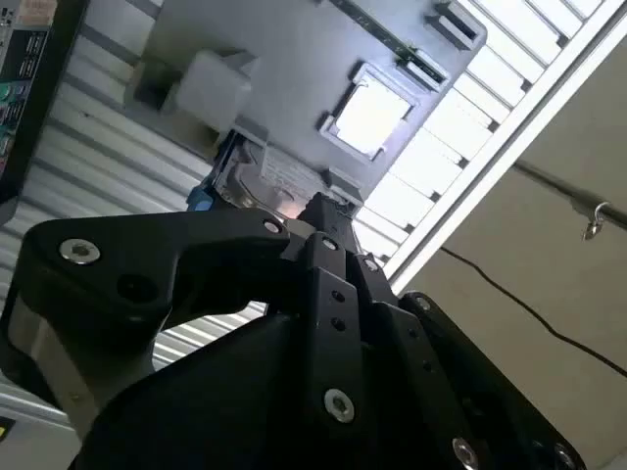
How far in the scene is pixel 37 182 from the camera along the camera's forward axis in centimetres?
33.7

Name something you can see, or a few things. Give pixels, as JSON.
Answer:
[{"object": "disk", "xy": [275, 180]}]

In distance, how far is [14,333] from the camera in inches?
2.97

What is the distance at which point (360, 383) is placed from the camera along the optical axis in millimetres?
72

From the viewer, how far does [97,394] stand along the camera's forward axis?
0.206 feet

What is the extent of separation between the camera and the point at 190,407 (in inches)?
2.41

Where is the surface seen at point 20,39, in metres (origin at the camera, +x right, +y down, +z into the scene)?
(-0.191, -0.127, 0.252)

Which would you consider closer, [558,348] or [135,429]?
[135,429]

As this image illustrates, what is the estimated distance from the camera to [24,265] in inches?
2.73

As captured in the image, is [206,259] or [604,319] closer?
[206,259]

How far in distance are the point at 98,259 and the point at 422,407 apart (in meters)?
0.07

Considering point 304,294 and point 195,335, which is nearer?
point 304,294

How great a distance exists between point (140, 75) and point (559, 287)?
1.68m

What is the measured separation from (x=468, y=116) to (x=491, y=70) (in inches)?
1.54

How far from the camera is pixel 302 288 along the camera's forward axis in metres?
0.10

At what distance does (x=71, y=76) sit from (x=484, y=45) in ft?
1.07

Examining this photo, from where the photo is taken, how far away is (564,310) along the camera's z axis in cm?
156.9

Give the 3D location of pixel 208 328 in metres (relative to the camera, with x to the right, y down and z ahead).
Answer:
(-0.113, 0.105, 0.425)
